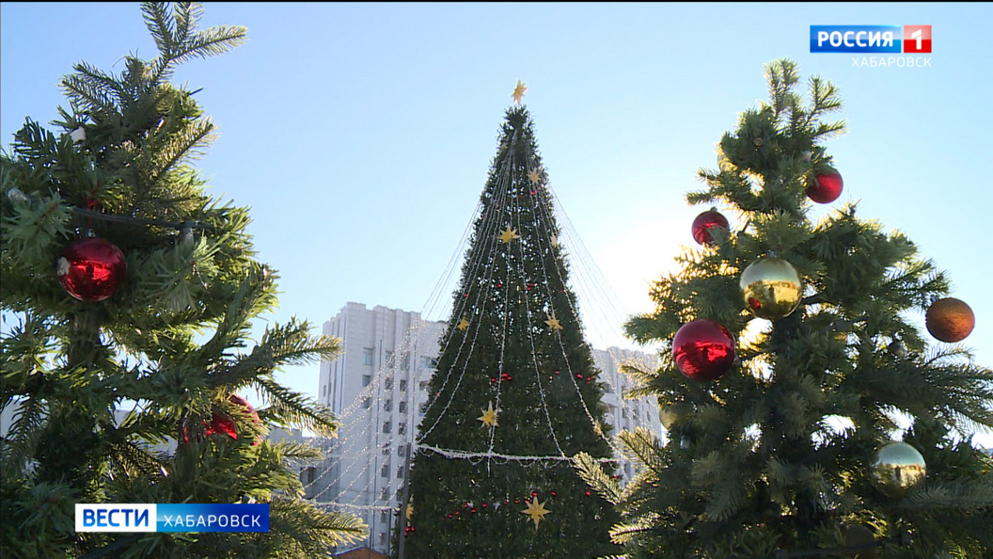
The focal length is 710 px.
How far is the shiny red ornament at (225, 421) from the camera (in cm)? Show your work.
Edges: (184, 442), (247, 400)
Real span ≈ 31.7 cm
Apparent span = √((247 - 184)² + (442 - 400)²) = 76 px
Depth = focal length · real span / apparent span = 710 · 31.7 / 76 = 296.1 cm
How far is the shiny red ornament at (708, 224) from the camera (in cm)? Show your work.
Edges: (694, 239), (723, 214)
Real span ≈ 24.5 cm
Apparent span = √((723 - 694)² + (239 - 214)²) = 38 px
Depth = focal length · real span / apparent span = 710 · 24.5 / 38 = 457.8 cm
